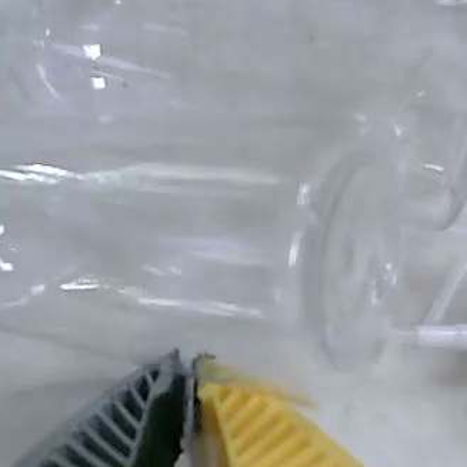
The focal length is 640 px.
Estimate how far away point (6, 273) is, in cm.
15.7
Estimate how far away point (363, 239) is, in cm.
15.0
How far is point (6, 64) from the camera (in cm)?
17.2
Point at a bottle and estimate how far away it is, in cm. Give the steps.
Position in the image: (120, 237)
Opposite edges: (131, 356), (139, 120)
Apparent span = sqrt((139 - 131)^2 + (356 - 120)^2) = 236 px
Real span ≈ 5.9 cm
Depth = focal length * real span / apparent span = 640 * 5.9 / 236 = 16.0 cm
